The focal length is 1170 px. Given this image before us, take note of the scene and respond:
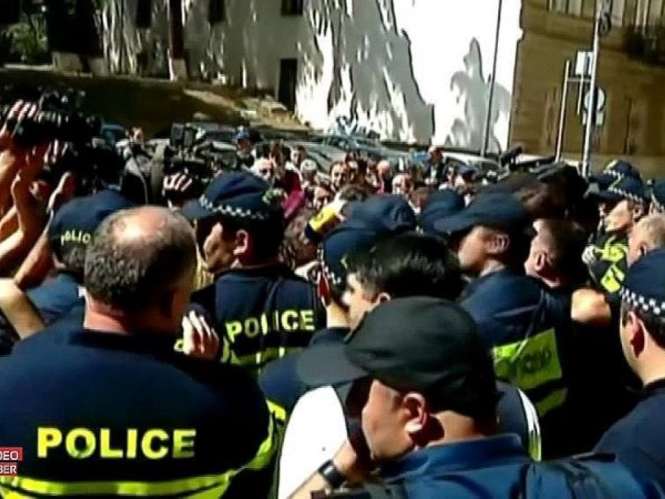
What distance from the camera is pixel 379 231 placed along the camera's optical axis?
14.5ft

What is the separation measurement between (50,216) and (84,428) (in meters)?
2.26

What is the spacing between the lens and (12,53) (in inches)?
1502

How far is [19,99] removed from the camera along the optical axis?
5008 millimetres

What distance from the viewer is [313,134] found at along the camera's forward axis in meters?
23.2

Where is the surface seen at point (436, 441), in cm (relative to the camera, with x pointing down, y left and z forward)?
(36, -20, 221)

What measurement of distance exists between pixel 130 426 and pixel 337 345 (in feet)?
1.81

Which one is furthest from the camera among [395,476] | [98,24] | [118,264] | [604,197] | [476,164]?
[98,24]

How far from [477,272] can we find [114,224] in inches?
72.2

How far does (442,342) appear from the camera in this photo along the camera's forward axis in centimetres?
224

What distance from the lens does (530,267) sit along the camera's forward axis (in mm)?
4489

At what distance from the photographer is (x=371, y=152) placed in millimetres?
18507

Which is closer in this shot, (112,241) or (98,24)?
(112,241)

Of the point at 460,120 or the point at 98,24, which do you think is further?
the point at 98,24

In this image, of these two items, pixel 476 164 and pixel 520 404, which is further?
pixel 476 164

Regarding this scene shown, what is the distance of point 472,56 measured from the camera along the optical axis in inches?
1241

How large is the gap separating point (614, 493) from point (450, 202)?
4246mm

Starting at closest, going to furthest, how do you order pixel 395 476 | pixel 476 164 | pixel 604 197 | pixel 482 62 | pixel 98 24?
pixel 395 476
pixel 604 197
pixel 476 164
pixel 482 62
pixel 98 24

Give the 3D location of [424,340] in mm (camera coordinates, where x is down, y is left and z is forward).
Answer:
(175, -177, 2241)

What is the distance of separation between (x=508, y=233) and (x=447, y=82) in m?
27.9

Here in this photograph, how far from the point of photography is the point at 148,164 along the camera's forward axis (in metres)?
10.1

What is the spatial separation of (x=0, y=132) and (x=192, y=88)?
29.6 metres

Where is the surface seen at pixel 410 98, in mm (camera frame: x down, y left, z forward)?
(-4236, -2181, 32619)
